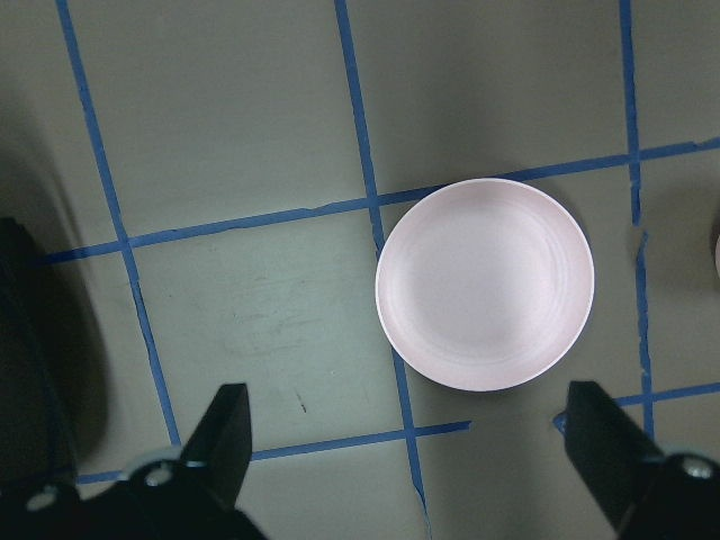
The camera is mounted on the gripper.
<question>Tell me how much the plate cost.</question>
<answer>The photo can't show what the plate cost.</answer>
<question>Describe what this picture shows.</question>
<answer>A pale, round, empty plate lies on a light surface marked with a grid of blue lines, with dark gripper fingers at the bottom corners.</answer>
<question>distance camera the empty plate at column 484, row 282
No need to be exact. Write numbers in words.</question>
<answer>Fifty centimetres.</answer>
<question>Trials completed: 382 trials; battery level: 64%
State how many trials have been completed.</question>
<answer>382 trials</answer>
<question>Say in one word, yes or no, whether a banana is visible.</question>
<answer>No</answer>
